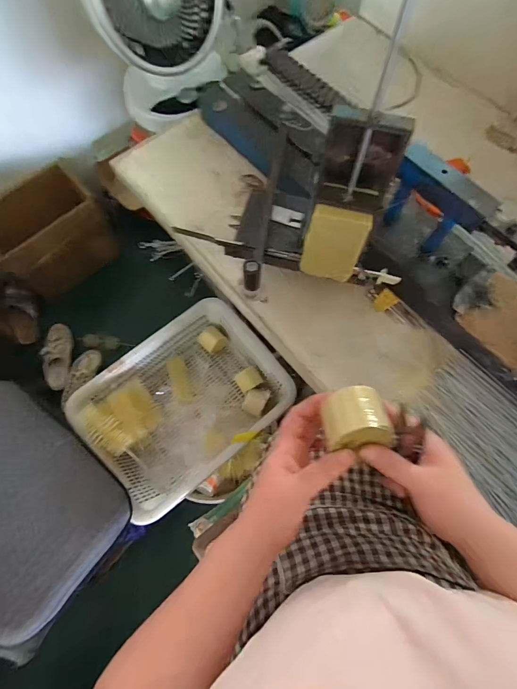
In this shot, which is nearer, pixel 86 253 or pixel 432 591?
pixel 432 591

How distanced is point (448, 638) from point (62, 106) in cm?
147.7

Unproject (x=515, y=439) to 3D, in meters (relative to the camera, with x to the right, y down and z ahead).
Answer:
(0.323, 0.120, 0.432)

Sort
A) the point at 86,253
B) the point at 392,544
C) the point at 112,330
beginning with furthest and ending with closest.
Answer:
the point at 112,330 > the point at 86,253 > the point at 392,544

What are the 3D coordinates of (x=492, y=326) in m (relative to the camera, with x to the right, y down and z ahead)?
(0.297, -0.023, 0.437)

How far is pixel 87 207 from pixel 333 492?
126.9 cm

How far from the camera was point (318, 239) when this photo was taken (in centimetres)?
36.3

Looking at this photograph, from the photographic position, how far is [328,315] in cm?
49.3

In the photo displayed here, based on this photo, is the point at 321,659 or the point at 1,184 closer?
the point at 321,659

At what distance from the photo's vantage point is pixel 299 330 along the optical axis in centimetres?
48.4

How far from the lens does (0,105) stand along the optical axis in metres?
1.008

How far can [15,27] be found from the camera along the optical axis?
0.913 m

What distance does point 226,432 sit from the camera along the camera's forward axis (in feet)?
2.622

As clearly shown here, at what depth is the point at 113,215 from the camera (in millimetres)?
1285

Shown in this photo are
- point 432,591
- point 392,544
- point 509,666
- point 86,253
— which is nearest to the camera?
point 509,666

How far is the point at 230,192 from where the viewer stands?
1.884ft

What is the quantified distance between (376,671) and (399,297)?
1.359ft

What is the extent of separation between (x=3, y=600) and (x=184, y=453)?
14.58 inches

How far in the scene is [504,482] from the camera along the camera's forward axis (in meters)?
0.419

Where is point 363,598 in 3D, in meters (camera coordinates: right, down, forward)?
(0.076, 0.185, 0.250)

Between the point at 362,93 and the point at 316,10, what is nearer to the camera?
the point at 362,93

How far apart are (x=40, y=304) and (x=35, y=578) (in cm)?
108.2

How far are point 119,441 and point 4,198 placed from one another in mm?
1009
